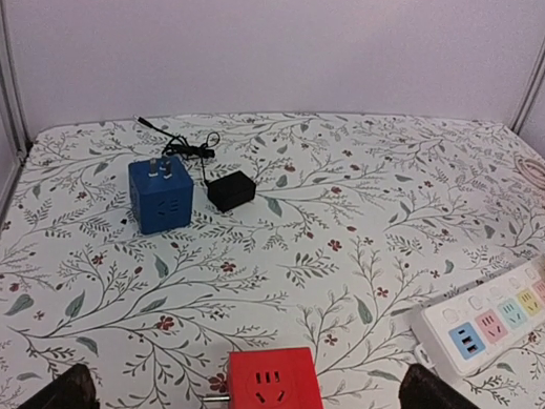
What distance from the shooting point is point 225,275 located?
355 mm

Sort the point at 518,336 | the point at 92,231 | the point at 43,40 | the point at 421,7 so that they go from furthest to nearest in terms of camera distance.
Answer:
1. the point at 421,7
2. the point at 43,40
3. the point at 92,231
4. the point at 518,336

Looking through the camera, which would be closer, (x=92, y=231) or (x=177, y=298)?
(x=177, y=298)

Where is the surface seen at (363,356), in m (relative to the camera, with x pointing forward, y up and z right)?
(0.305, -0.140, 0.086)

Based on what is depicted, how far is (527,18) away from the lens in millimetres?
643

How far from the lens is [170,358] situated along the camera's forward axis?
0.913 ft

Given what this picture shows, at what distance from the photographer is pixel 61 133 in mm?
510

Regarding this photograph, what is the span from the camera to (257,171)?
1.630ft

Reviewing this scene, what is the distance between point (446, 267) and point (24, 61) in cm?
67.0

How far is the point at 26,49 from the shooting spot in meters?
0.422

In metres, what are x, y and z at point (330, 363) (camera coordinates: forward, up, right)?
(0.297, -0.141, 0.053)

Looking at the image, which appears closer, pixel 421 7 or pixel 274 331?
pixel 274 331

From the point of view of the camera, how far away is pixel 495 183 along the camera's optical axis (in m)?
0.585

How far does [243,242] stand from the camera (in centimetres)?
39.4

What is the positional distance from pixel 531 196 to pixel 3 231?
86.4 cm

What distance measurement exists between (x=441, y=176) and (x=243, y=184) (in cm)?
35.3

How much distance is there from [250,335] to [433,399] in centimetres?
24.9
